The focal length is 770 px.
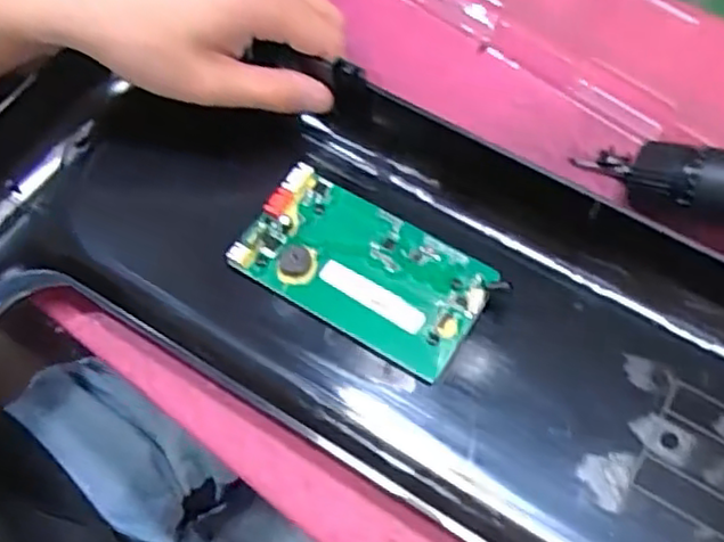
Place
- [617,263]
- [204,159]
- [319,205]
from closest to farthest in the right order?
[617,263]
[319,205]
[204,159]

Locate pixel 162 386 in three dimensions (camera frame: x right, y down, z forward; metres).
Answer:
(-0.086, 0.050, 0.329)

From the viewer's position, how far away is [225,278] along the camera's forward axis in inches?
18.69

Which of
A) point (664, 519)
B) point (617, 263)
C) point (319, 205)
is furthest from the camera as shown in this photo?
point (319, 205)

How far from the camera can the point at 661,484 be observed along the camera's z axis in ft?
0.988

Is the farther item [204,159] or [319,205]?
[204,159]

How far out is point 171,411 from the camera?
32.5 centimetres

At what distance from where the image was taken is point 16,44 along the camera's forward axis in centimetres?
34.1

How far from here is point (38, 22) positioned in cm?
32.9

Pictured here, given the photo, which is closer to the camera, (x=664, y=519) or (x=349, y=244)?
(x=664, y=519)

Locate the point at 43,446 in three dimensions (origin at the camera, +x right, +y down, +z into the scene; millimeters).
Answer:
(-199, 110, 480)

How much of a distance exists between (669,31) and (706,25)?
29mm

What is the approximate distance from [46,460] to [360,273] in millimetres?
263

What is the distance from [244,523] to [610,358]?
28.6 cm

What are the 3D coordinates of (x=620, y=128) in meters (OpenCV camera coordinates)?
(0.128, -0.071, 0.380)

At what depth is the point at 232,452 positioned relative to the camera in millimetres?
315

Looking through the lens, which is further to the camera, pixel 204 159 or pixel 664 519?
pixel 204 159

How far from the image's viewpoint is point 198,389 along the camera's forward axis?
326 millimetres

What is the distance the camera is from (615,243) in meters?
0.318

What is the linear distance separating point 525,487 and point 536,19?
0.785ft

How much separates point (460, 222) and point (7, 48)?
0.218 meters

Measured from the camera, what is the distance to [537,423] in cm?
31.3

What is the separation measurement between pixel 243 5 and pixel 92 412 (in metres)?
0.300
